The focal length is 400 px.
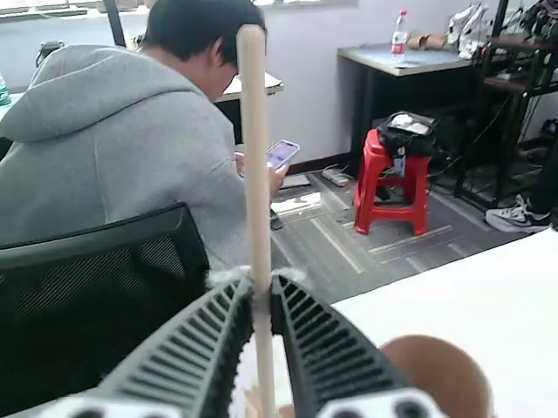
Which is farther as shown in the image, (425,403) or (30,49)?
(30,49)

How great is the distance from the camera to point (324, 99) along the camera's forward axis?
2663mm

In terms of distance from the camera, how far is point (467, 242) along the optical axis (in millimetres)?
1871

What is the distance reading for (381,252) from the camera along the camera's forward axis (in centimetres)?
185.3

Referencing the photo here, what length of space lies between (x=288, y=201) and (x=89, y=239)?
6.053 feet

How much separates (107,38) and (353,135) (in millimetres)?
1633

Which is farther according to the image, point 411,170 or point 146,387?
point 411,170

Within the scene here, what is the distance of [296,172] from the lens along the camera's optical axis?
2.777 meters

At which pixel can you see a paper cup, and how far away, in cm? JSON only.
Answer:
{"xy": [436, 375], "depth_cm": 29.6}

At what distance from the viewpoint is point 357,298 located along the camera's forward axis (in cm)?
57.5

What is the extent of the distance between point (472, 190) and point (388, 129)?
2.126ft

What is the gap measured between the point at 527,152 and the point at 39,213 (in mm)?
2751

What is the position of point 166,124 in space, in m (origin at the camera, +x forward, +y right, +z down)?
(0.555, -0.145, -0.112)

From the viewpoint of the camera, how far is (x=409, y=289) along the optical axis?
0.586 meters

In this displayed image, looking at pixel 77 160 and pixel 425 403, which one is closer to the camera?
pixel 425 403

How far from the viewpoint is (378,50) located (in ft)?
8.061

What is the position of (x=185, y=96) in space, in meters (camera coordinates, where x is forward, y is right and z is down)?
(0.586, -0.125, -0.160)

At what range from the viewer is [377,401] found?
0.073m
